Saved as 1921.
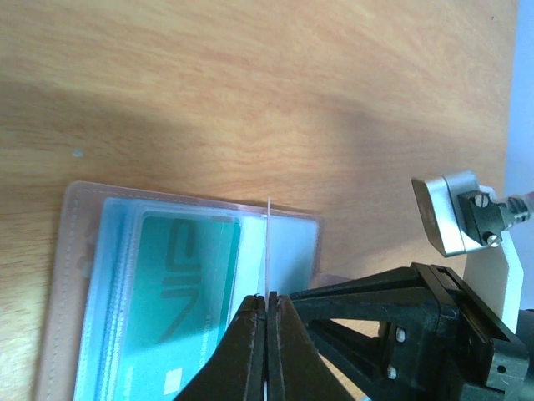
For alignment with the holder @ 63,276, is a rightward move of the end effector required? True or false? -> False
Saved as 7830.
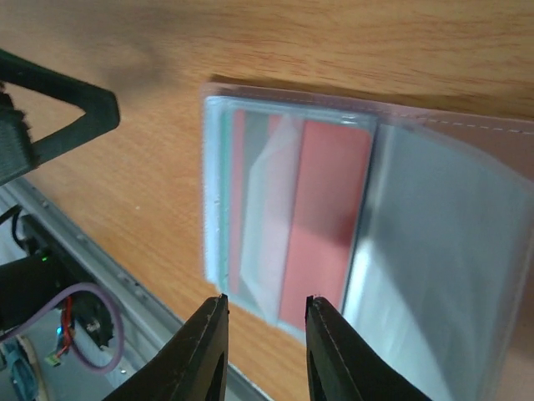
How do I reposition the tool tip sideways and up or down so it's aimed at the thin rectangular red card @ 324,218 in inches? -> right 0.8 / up 0.7
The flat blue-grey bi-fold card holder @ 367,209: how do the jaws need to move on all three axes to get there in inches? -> right 1.3 / up 0.9 / forward 0.9
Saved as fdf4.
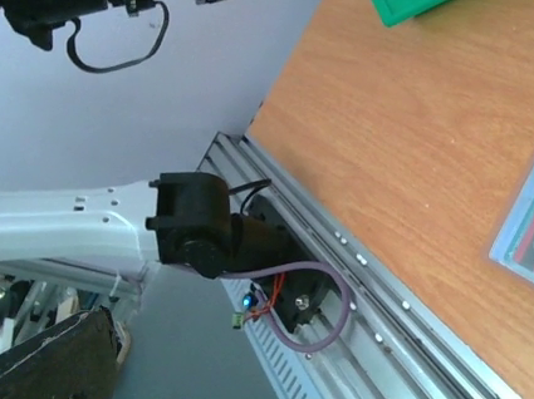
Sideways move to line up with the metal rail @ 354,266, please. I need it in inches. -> right 0.5
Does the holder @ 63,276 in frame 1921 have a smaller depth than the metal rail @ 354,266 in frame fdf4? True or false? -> True
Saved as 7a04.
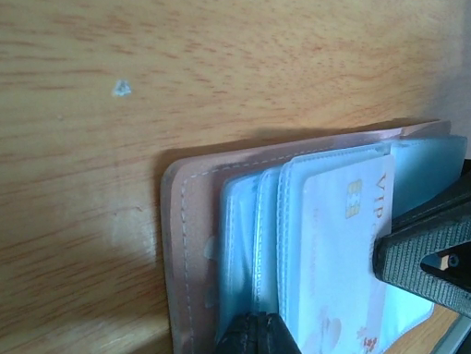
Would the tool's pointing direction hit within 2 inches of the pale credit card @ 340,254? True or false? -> True
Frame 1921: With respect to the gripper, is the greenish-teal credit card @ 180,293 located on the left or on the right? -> left
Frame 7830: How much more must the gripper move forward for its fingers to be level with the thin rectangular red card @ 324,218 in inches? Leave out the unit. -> 1.1
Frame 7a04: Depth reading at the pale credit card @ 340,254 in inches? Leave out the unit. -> 4.4
